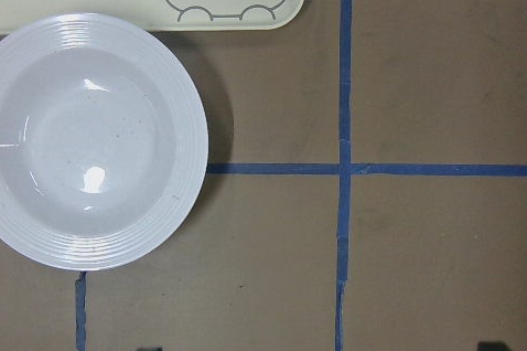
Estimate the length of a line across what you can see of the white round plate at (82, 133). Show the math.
Actual span ≈ 22.2 cm
Edge pixels: (81, 13), (81, 269)
Apparent span = 269 - 13 = 256 px
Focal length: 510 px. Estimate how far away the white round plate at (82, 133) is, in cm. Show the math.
Depth = focal length * actual span / apparent span = 510 * 22.2 / 256 = 44.2 cm
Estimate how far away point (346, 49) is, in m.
0.46
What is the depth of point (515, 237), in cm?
45.8
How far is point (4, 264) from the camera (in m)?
0.48
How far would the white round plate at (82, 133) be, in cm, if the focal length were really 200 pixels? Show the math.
Depth = focal length * actual span / apparent span = 200 * 22.2 / 256 = 17.3 cm
